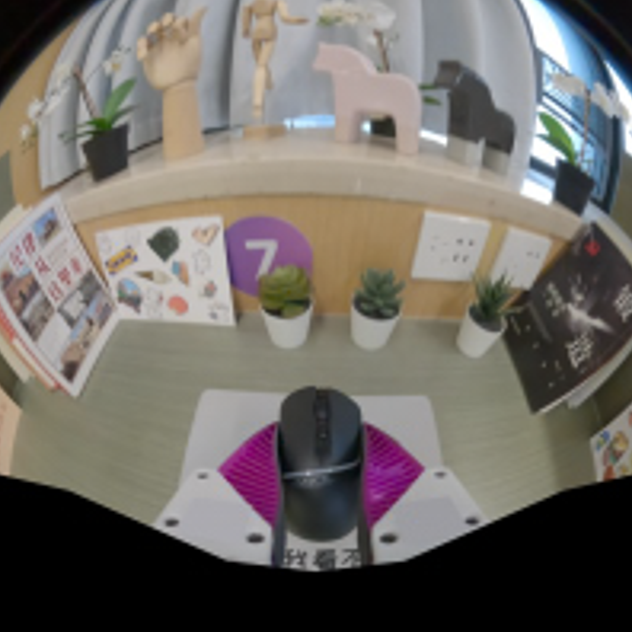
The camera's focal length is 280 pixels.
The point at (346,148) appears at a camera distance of 0.278 meters.
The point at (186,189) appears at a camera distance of 0.255 meters.
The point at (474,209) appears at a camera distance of 0.258 meters.
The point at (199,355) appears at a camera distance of 0.327 meters.
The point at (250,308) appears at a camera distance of 0.374 meters.
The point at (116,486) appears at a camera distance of 0.193 meters.
